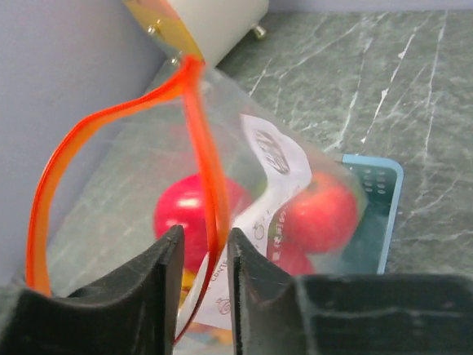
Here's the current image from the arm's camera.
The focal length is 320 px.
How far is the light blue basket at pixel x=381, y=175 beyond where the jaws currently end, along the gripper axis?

16.5 centimetres

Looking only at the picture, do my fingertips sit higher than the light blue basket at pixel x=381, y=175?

no

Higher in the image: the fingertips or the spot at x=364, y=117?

the spot at x=364, y=117

